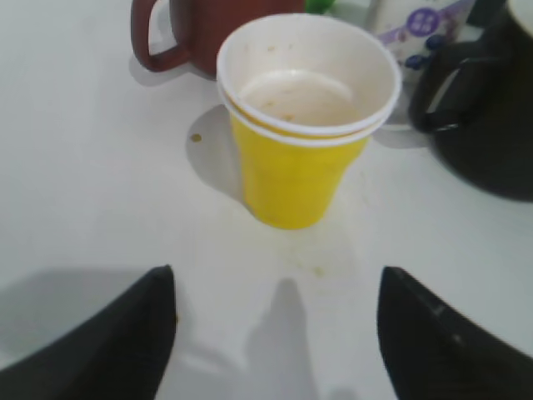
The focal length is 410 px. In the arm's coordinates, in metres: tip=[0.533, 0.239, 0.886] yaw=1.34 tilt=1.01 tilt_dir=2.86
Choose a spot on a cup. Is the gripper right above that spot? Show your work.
Cup: pixel (304, 47)
Spot straight below the gripper: (262, 361)
Offset right in the picture ≈ 0.013 m
Offset up in the picture ≈ 0.118 m
Picture right, in the arm's axes = (cos(yaw), sin(yaw)) = (cos(1.34), sin(1.34)) = (0.229, 0.973)
Picture up, in the arm's axes = (-sin(yaw), cos(yaw)) = (-0.973, 0.229)
Move = offset right × picture right + offset up × picture up = 0.013 × (0.229, 0.973) + 0.118 × (-0.973, 0.229) = (-0.112, 0.040) m
New position = tip + move = (0.533, 0.239) + (-0.112, 0.040) = (0.421, 0.279) m
Distance to move = √((-0.112)² + 0.040²) = 0.119 m
Lined up (within 0.02 m)? 0.119 ≥ 0.02, so no
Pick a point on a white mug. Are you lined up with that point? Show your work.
White mug: pixel (413, 28)
Spot straight below the gripper: (262, 361)
Offset right in the picture ≈ 0.087 m
Offset up in the picture ≈ 0.185 m
Picture right, in the arm's axes = (cos(yaw), sin(yaw)) = (cos(1.34), sin(1.34)) = (0.229, 0.973)
Picture up, in the arm's axes = (-sin(yaw), cos(yaw)) = (-0.973, 0.229)
Move = offset right × picture right + offset up × picture up = 0.087 × (0.229, 0.973) + 0.185 × (-0.973, 0.229) = (-0.160, 0.127) m
New position = tip + move = (0.533, 0.239) + (-0.160, 0.127) = (0.373, 0.366) m
Distance to move = √((-0.160)² + 0.127²) = 0.204 m
Lined up (within 0.02 m)? 0.204 ≥ 0.02, so no
